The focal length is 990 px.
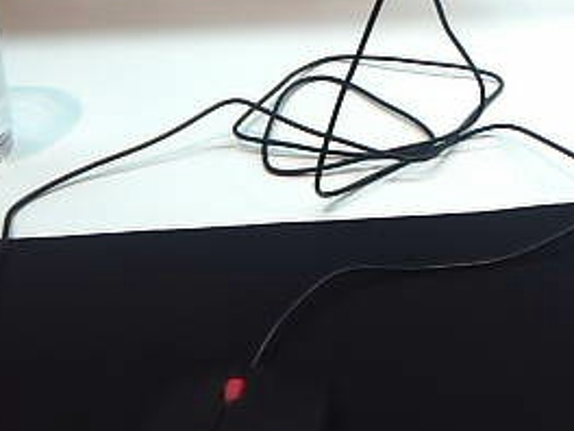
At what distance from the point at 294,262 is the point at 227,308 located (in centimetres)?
3.6

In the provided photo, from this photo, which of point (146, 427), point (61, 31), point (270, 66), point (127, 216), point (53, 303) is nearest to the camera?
point (146, 427)

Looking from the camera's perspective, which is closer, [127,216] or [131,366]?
[131,366]

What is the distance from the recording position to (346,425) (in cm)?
33.3

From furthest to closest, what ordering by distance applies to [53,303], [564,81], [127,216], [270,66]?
[270,66], [564,81], [127,216], [53,303]

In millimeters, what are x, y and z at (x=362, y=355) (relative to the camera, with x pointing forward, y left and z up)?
(362, -27, -50)

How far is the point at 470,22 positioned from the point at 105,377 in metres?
0.361

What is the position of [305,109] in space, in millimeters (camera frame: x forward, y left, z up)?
(544, -10, 57)

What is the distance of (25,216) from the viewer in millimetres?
482

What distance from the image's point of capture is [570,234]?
0.408 meters

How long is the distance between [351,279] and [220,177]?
0.384ft

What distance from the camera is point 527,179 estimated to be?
17.97 inches

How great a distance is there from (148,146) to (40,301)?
0.132 metres

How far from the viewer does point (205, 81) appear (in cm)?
59.2

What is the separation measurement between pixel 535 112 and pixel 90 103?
9.89 inches

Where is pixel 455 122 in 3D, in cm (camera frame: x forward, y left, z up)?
(51.2, -8.7, 4.8)

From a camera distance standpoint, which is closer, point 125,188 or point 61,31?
point 125,188

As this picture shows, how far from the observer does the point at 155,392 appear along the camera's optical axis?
1.187 ft

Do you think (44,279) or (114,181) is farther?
(114,181)

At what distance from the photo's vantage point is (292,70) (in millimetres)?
592

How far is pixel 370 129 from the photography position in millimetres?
518

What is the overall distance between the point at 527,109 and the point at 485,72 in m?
0.053

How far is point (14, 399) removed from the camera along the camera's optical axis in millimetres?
369
